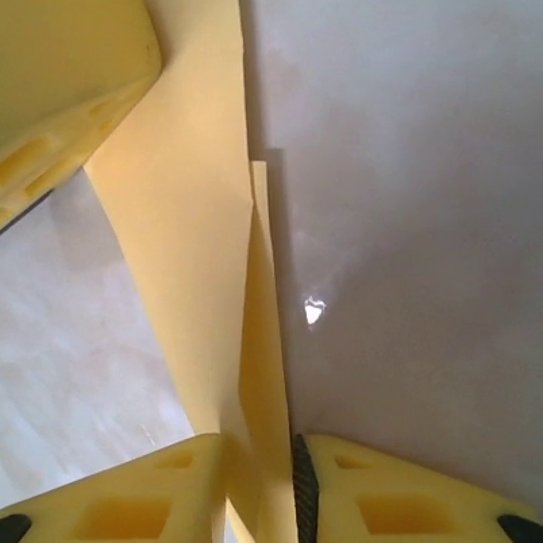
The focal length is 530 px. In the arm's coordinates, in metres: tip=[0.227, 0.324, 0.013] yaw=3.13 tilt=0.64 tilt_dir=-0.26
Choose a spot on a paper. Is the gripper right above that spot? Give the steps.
Paper: pixel (196, 226)
Where the gripper would land: (272, 454)
Gap right in the picture ≈ -0.016 m
Gap up in the picture ≈ 0.039 m
Picture right, in the arm's axes = (cos(yaw), sin(yaw)) = (cos(3.13), sin(3.13)) = (-1.000, 0.012)
Picture up, in the arm's axes = (-sin(yaw), cos(yaw)) = (-0.012, -1.000)
Move = gap right · picture right + gap up · picture up = -0.016 · (-1.000, 0.012) + 0.039 · (-0.012, -1.000) = (0.016, -0.039) m
Goal = tip + move = (0.227, 0.324) + (0.016, -0.039) = (0.243, 0.285) m
Distance to move = √(0.016² + (-0.039)²) = 0.042 m
Lined up (within 0.02 m)? 0.042 ≥ 0.02, so no
